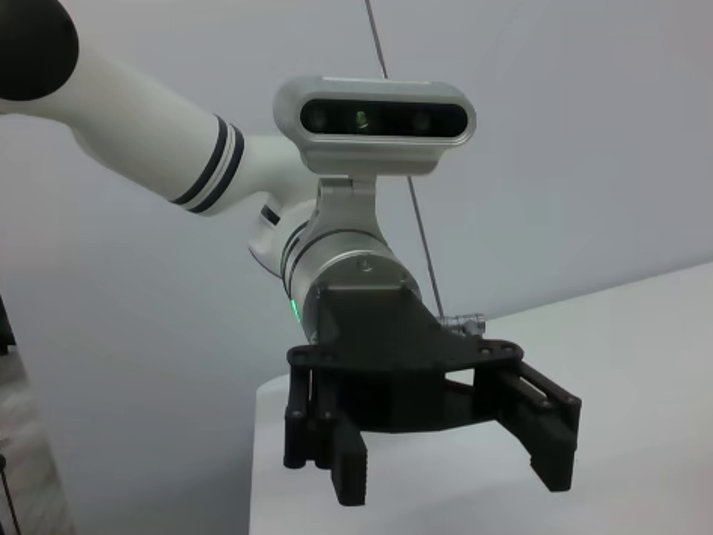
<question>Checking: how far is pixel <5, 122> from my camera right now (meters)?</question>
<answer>In this image, the depth of pixel <5, 122> is roughly 0.816 meters.</answer>
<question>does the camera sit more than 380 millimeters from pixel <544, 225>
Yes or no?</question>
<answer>yes</answer>
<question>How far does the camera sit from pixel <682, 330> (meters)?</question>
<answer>Pixel <682, 330> is at a depth of 0.712 meters.</answer>
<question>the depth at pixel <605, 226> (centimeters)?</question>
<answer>Along the camera's viewing axis, pixel <605, 226> is 87.9 centimeters out.</answer>
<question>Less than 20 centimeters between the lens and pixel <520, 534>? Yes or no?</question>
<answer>no</answer>
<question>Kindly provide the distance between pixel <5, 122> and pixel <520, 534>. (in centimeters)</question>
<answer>Pixel <520, 534> lies at a distance from pixel <5, 122> of about 58.5 centimeters.</answer>
